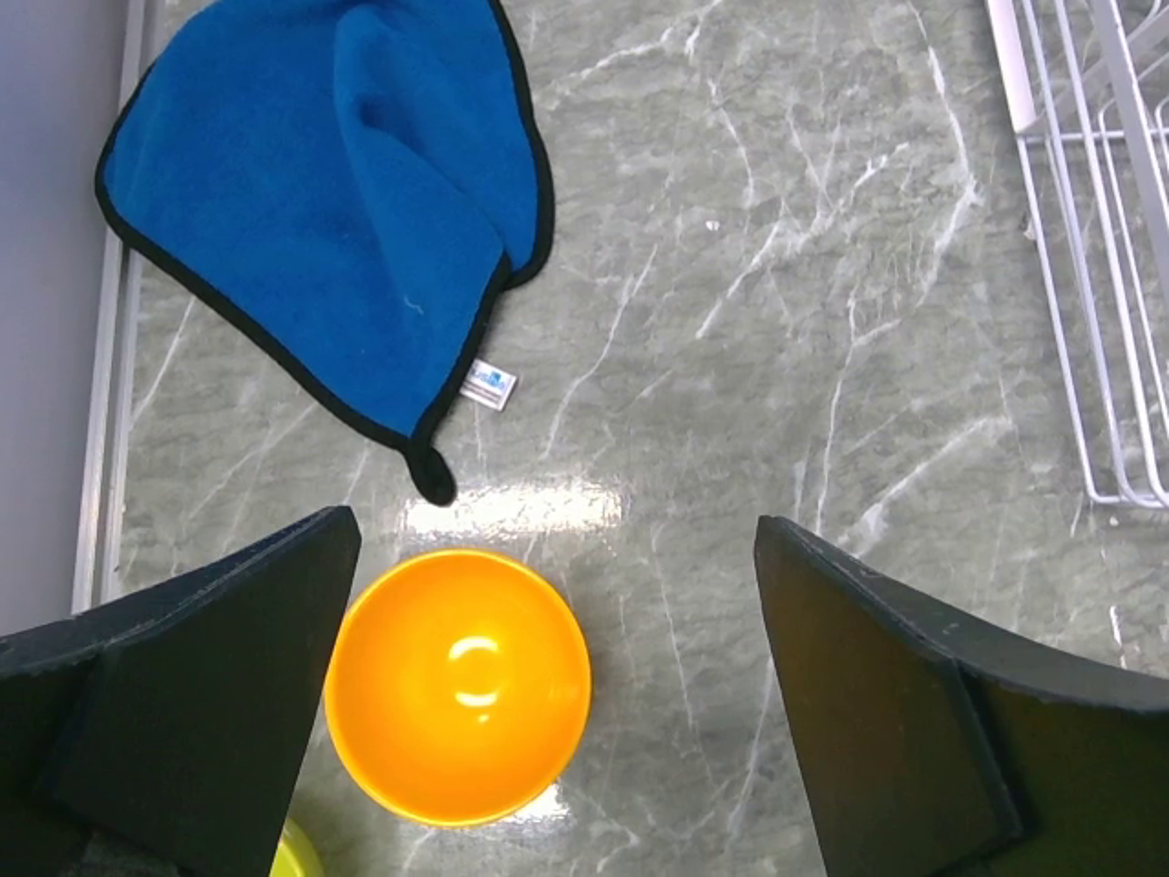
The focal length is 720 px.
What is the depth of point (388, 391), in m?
0.376
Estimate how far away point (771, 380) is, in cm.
37.8
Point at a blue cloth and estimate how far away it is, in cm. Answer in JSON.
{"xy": [329, 201], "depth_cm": 40.0}
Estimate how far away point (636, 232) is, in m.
0.398
